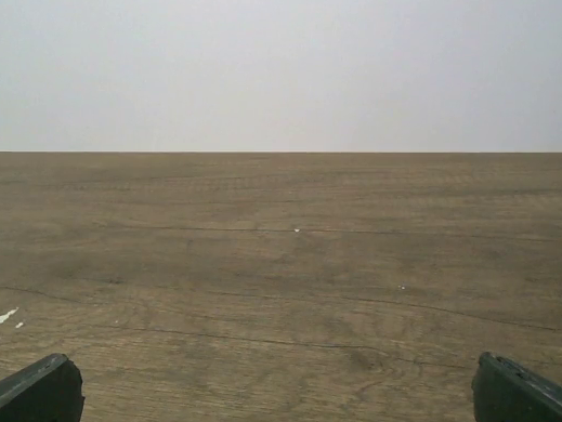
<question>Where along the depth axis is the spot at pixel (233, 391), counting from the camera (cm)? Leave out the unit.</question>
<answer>23</answer>
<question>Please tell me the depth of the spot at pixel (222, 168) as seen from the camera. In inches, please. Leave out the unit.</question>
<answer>19</answer>
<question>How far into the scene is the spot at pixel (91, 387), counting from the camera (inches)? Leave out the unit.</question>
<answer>9</answer>
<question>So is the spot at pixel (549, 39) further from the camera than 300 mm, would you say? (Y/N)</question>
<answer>Y</answer>
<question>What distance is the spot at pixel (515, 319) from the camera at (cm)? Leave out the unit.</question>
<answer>26</answer>
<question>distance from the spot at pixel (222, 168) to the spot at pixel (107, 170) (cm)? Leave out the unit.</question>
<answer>14</answer>
